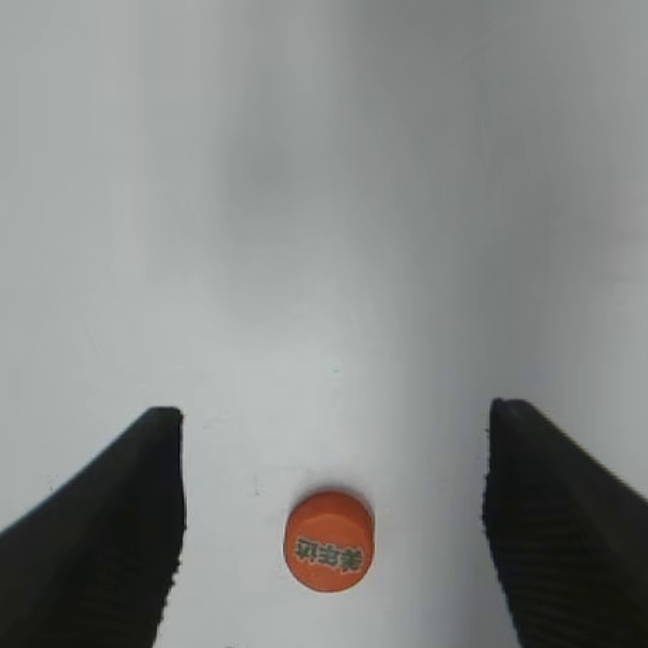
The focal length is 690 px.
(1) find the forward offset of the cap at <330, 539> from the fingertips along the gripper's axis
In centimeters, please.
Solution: 6.8
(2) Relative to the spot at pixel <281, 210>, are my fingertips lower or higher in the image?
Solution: lower
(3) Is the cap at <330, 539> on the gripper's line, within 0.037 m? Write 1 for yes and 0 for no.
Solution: 0
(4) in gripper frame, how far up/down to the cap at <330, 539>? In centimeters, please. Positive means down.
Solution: 8.0
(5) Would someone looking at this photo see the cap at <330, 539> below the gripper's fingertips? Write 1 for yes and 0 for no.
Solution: 1
